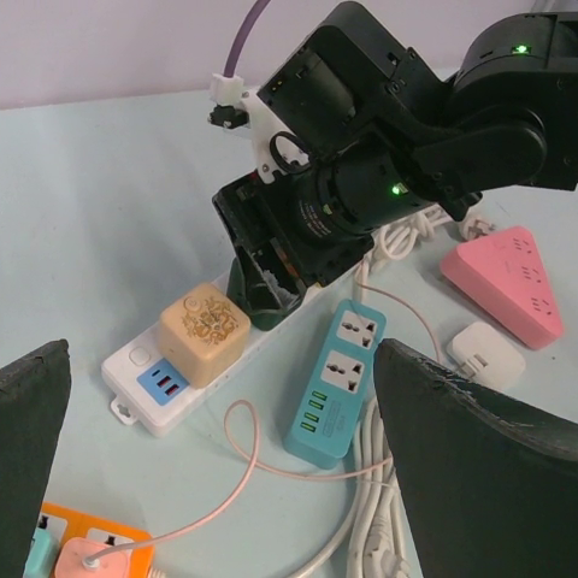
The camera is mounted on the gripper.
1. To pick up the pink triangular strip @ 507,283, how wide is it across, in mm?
124 mm.
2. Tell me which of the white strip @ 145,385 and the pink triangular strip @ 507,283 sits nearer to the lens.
The white strip.
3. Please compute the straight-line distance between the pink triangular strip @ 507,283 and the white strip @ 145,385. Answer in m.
0.382 m.
